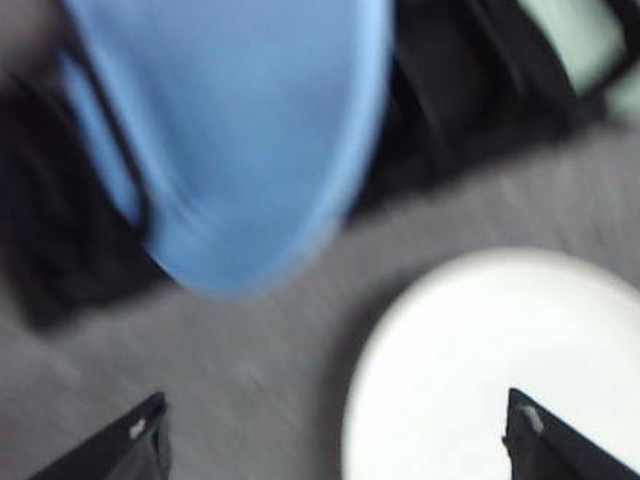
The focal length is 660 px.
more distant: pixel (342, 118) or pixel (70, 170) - pixel (70, 170)
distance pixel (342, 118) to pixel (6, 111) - 19.4 centimeters
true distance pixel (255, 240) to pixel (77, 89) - 12.9 centimeters
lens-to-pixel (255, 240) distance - 25.1 centimeters
